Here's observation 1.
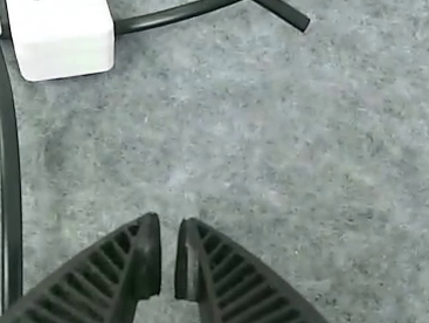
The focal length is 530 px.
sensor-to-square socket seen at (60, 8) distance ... 0.162 m
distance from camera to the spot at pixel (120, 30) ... 0.187 m
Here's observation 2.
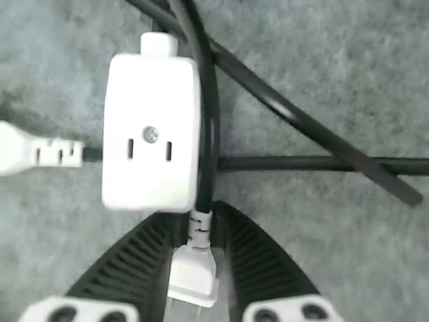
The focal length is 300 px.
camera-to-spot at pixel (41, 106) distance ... 0.112 m
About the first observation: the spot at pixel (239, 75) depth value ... 0.194 m
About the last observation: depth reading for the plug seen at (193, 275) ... 0.121 m
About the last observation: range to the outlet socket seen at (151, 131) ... 0.096 m
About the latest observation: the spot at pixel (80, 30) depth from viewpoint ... 0.106 m
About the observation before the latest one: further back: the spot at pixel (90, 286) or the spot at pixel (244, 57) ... the spot at pixel (244, 57)
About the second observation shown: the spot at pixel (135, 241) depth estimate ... 0.100 m
